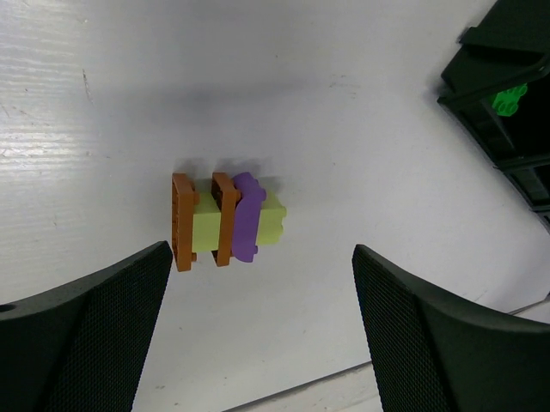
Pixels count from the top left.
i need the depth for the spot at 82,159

20.9 cm

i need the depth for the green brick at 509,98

29.7 cm

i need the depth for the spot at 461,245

43.1 cm

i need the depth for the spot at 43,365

6.9 cm

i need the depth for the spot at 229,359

36.4 cm

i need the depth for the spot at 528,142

30.6 cm

